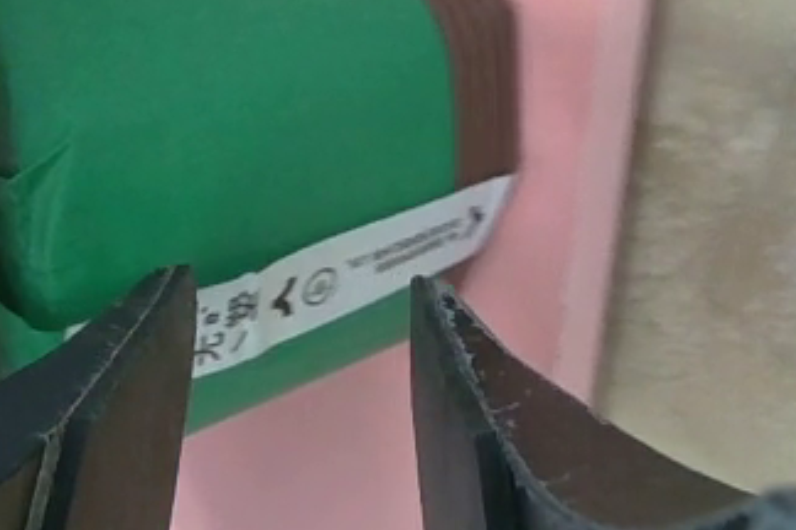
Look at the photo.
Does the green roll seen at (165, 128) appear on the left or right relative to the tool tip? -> Left.
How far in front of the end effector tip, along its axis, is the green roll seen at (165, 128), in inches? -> 0.6 inches.
